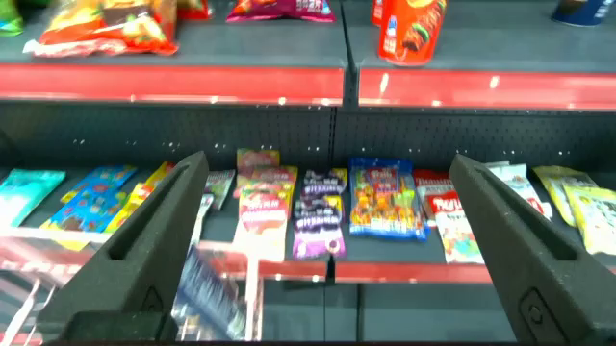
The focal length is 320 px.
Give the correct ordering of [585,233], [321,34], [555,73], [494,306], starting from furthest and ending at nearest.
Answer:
1. [494,306]
2. [585,233]
3. [321,34]
4. [555,73]

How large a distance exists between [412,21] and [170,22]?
0.293 metres

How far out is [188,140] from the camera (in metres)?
0.789

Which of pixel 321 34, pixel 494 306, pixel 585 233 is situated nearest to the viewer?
pixel 321 34

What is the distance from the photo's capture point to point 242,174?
0.809 m

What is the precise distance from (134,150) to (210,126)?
0.232 m

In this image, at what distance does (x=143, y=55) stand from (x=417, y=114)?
566 millimetres

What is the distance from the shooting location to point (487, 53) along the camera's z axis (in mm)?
350

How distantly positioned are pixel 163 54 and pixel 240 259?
0.877ft

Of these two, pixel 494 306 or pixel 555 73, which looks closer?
pixel 555 73

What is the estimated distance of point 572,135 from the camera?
2.479 ft

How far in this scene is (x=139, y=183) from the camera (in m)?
0.786

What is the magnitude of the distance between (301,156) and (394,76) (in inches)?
19.60

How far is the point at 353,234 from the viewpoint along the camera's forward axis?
650mm

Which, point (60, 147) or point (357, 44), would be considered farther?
point (60, 147)

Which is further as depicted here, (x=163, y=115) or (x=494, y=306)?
(x=494, y=306)

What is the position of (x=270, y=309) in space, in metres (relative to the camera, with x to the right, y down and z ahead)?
(-0.114, 0.411, 0.952)

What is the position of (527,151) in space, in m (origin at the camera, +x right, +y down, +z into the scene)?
(0.558, -0.061, 0.794)

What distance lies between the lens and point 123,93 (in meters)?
0.366

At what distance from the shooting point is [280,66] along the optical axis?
1.103ft

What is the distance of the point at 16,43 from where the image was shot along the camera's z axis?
411 millimetres

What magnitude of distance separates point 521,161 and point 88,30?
94.1cm

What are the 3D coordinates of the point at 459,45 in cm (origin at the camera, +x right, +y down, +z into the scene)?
(17.9, -15.4, 37.1)
